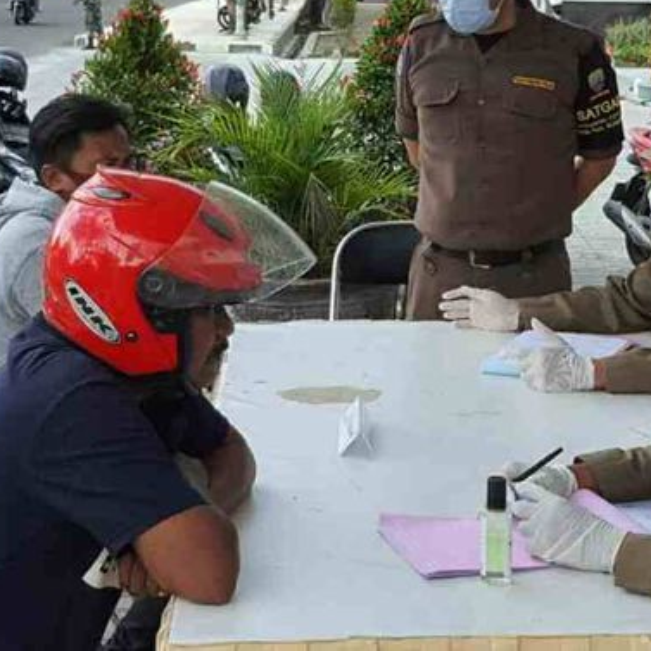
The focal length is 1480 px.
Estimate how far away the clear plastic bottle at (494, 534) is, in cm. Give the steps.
Endpoints: (497, 474), (496, 581)
Real size ≈ 16.4 cm
Size in pixels = sqrt((497 - 496)^2 + (581 - 474)^2) = 107 px
Distance from the camera = focal length * real size / size in pixels = 1480 * 16.4 / 107 = 226.8 cm
